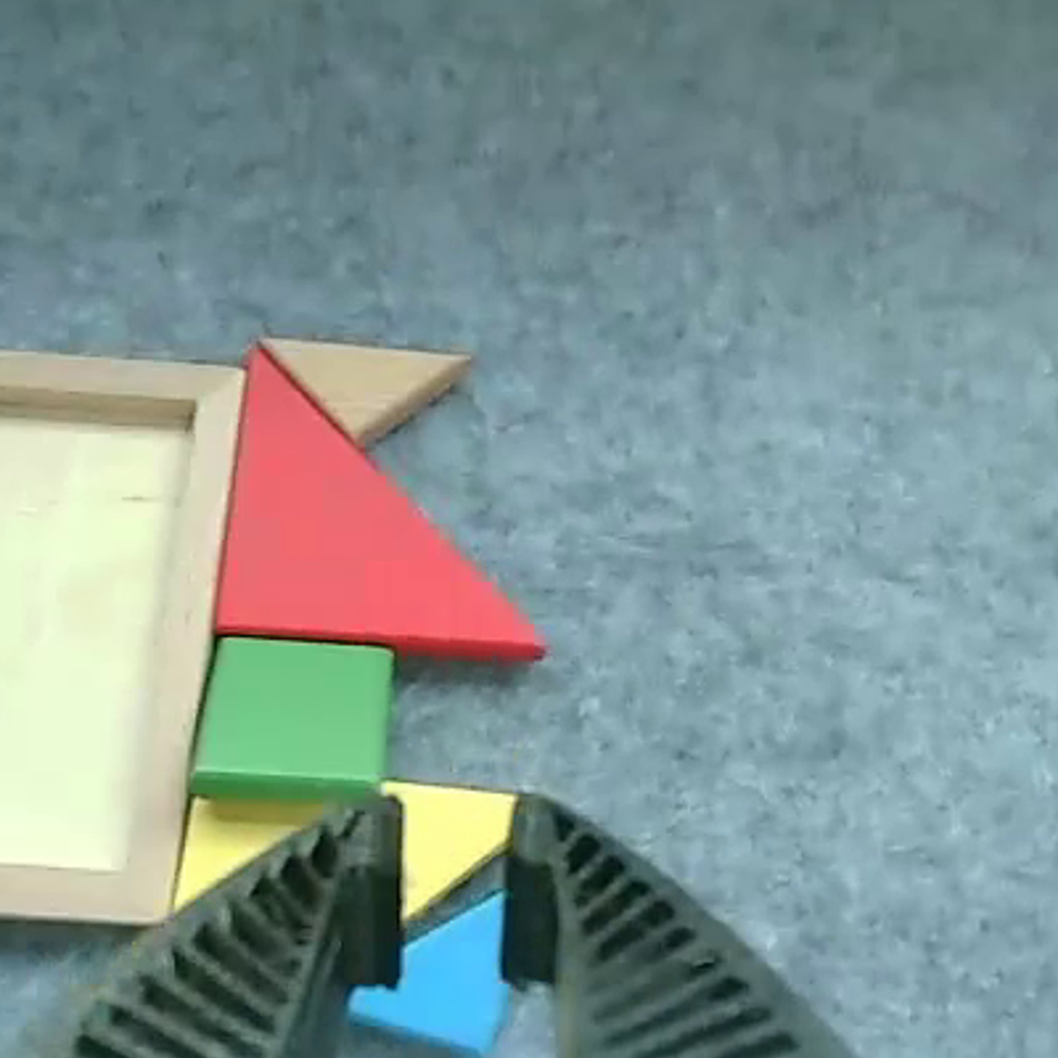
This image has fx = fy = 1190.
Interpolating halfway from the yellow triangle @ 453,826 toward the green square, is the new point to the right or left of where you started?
left

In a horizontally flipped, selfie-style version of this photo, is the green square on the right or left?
right

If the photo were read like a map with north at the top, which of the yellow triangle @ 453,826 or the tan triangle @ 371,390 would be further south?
the yellow triangle

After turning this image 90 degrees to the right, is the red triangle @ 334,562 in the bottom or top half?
top

